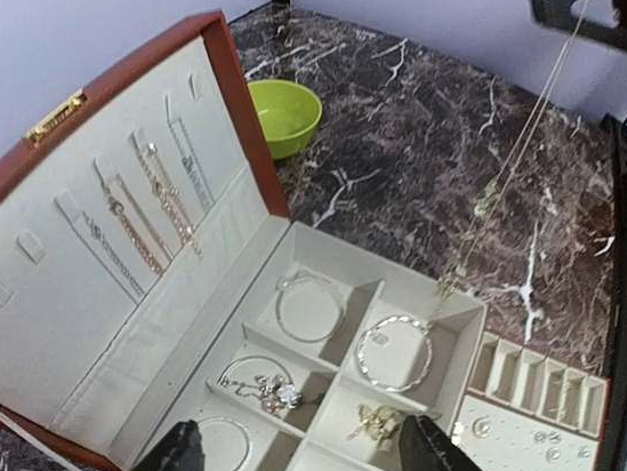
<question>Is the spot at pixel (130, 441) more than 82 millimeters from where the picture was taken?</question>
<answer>yep</answer>
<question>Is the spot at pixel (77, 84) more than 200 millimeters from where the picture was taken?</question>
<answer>yep</answer>
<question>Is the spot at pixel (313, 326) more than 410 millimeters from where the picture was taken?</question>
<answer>nope</answer>
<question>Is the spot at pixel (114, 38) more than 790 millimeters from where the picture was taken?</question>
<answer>nope</answer>
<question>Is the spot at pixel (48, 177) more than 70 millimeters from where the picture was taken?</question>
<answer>yep</answer>
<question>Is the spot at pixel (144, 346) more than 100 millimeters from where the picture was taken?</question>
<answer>yep</answer>
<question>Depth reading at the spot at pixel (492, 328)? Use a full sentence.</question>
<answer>Seen from the camera, the spot at pixel (492, 328) lies at a depth of 330 millimeters.</answer>
